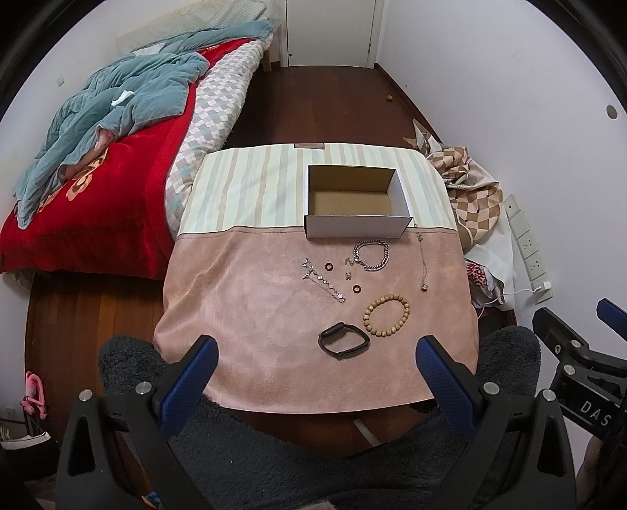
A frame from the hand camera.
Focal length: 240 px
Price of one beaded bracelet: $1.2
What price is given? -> The price given is $1.2.
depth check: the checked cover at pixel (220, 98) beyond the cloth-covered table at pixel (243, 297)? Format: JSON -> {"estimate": true}
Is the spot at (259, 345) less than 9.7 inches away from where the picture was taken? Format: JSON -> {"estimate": false}
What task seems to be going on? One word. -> Sorting
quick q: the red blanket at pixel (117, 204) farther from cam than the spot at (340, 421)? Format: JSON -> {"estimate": false}
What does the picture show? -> A bedroom with an unmade bed and a cloth-covered table holding an open box and several pieces of jewelry, seen between black and blue gripper jaws.
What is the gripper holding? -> Nothing
